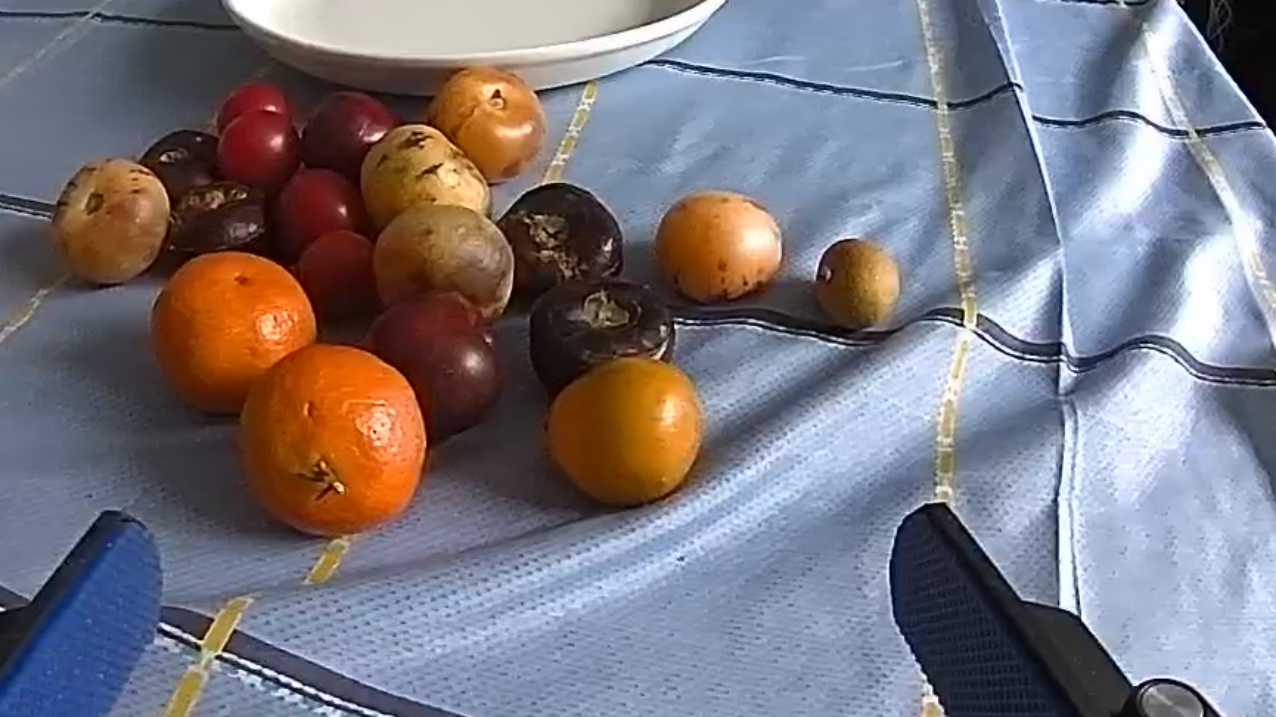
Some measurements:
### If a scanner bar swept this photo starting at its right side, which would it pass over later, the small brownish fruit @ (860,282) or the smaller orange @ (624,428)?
the smaller orange

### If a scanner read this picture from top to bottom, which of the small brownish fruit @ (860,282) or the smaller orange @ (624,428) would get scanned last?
the smaller orange

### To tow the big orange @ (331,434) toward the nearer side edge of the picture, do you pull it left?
yes

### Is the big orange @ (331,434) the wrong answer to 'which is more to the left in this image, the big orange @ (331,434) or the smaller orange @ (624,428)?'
no

